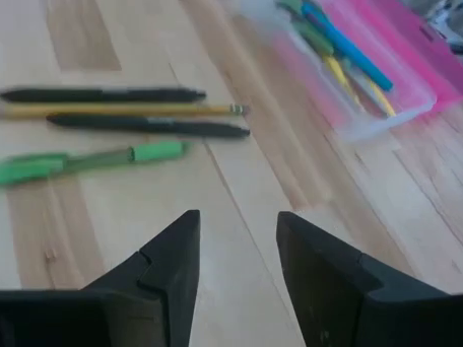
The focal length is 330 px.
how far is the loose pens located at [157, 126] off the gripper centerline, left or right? 5 centimetres left
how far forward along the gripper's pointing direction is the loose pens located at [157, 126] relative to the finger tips approx. 13 centimetres
